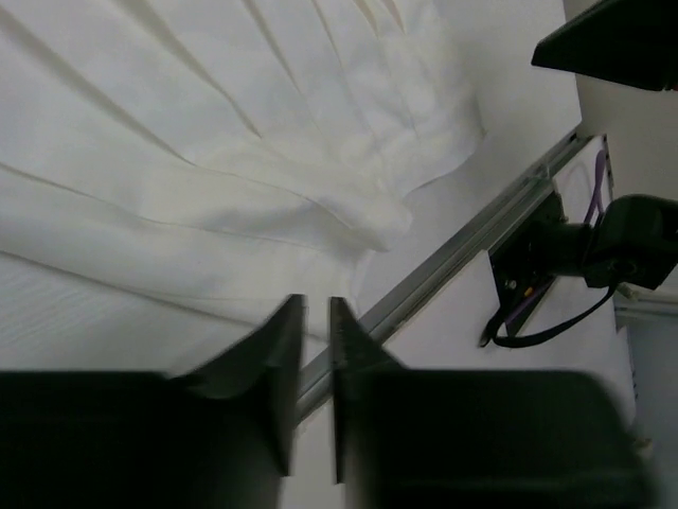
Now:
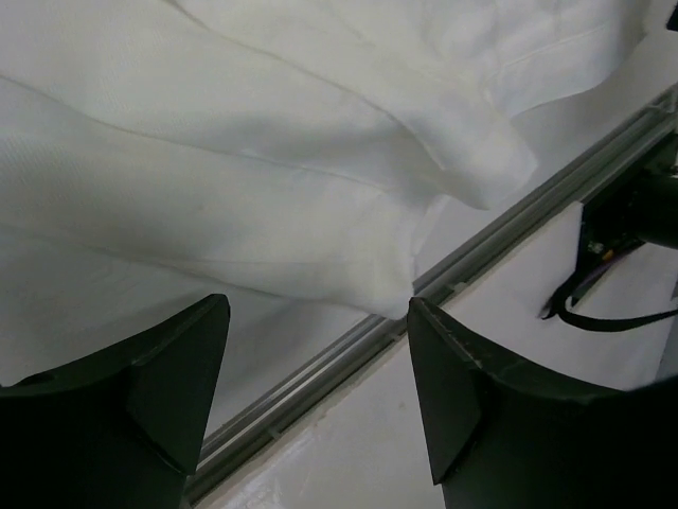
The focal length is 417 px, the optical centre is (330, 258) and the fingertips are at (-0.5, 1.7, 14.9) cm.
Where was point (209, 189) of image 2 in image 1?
[204, 252]
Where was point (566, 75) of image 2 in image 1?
[436, 162]
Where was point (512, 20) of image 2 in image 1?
[386, 136]
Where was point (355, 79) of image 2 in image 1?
[286, 181]
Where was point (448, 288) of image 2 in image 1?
[392, 327]
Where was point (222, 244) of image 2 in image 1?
[214, 288]
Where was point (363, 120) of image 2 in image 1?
[292, 203]
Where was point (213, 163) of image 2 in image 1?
[205, 237]
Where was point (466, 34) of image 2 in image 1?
[358, 146]
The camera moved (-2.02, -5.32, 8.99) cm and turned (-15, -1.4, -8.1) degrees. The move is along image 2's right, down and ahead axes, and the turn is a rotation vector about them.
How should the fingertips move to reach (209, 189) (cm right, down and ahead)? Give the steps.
Match in image 1: (204, 252)
Lens distortion: small
Without the rotation = (204, 252) rotated by (15, 1.4, 8.1) degrees = (220, 123)
Parallax in y = 123 − 189 = -66 px
Pixels from centre = 123 − 258 = -135 px
Depth = (focal length × move down − pixels from centre × move ahead) / parallax = (417 × (-5.32) − (-135) × 8.99) / (-66) = (-2218.44 − (-1213.65)) / (-66) = -1004.79 / (-66) = 15.2 cm
Right of the camera = (x − centre x) × depth / focal length = (209 − 330) × 15.2 / 417 = -4.4 cm
Down from the camera = (y − centre y) × depth / focal length = (189 − 258) × 15.2 / 417 = -2.5 cm
Offset = (right, down, depth) − fingertips = (-4.4, -2.5, 15.2) − (-0.5, 1.7, 14.9) = (-3.9, -4.2, 0.3) cm
Is that point where the fingertips would close? no
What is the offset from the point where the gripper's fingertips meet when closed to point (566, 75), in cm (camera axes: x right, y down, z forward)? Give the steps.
Match in image 1: (436, 162)
Lens distortion: small
Without the rotation = (436, 162) rotated by (15, 1.4, 8.1) degrees = (480, 55)
Parallax in x = 480 − 566 = -86 px
Pixels from centre = 480 − 330 = 150 px
Depth = (focal length × move right − pixels from centre × move ahead) / parallax = (417 × (-2.02) − 150 × 8.99) / (-86) = (-842.34 − 1348.5) / (-86) = -2190.84 / (-86) = 25.5 cm
Right of the camera ≈ 14.6 cm
Down from the camera ≈ -11.3 cm
Offset = (right, down, depth) − fingertips = (14.6, -11.3, 25.5) − (-0.5, 1.7, 14.9) = (15.1, -13.0, 10.6) cm
Is that point where the fingertips would close? no
